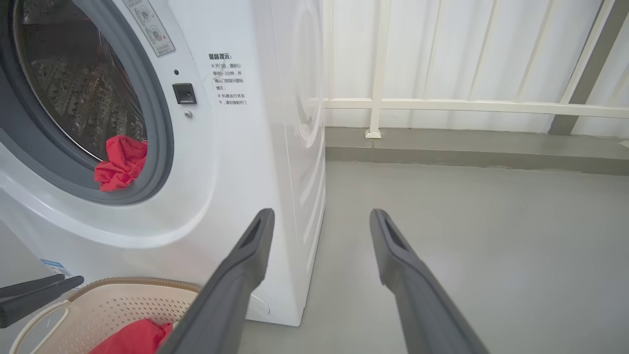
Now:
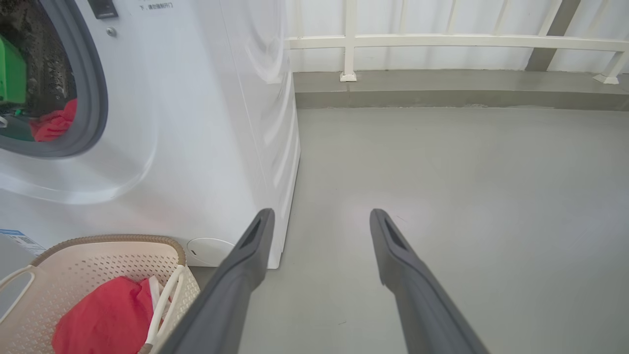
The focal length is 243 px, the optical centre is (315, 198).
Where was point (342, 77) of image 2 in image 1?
[367, 134]
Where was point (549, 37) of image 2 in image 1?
[570, 105]
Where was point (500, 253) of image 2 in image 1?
[534, 329]
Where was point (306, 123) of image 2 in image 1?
[332, 175]
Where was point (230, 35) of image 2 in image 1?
[285, 119]
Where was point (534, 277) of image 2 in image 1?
out of view
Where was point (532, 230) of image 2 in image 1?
[566, 305]
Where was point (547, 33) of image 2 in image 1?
[569, 101]
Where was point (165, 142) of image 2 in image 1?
[217, 203]
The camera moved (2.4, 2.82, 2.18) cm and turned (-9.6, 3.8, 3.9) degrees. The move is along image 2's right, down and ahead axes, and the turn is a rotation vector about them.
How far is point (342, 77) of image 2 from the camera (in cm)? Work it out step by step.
Match in image 1: (367, 134)
Lens distortion: small
Without the rotation = (367, 134) rotated by (9.6, -3.8, -3.9) degrees = (347, 86)
Disparity in y = 86 - 77 = 9 px, too small to triangulate
Estimated depth ≈ 97.0 cm
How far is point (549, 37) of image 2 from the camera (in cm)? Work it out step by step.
Match in image 1: (570, 105)
Lens distortion: too large to triangulate
Estimated depth ≈ 87.4 cm
